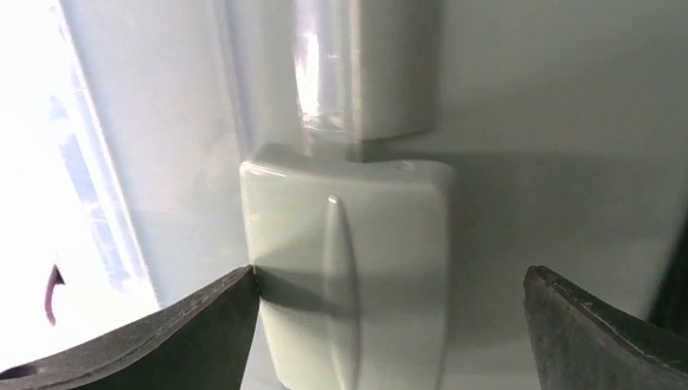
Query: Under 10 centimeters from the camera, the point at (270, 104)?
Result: No.
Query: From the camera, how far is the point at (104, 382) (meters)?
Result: About 0.07 meters.
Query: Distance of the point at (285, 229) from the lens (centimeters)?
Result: About 14 centimeters.
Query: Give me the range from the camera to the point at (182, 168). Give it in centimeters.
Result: About 18 centimeters.
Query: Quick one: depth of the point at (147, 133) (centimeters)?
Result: About 17 centimeters.
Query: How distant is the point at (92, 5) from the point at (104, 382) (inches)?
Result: About 5 inches.
